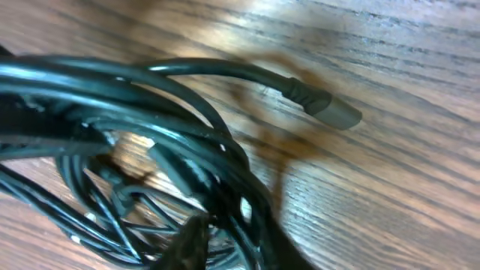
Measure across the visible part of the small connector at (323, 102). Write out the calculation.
True size ≈ 1.2 cm
Endpoints: (315, 117), (329, 93)
Size in pixels = √((329 − 315)² + (117 − 93)²) = 28 px
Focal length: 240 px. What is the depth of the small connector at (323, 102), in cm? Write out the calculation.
Depth = focal length × true size ÷ size in pixels = 240 × 1.2 ÷ 28 = 10.3 cm
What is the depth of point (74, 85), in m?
0.06
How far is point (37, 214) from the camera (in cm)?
18.9
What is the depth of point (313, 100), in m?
0.10
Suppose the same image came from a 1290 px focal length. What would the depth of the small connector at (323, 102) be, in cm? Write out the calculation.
Depth = focal length × true size ÷ size in pixels = 1290 × 1.2 ÷ 28 = 55.3 cm
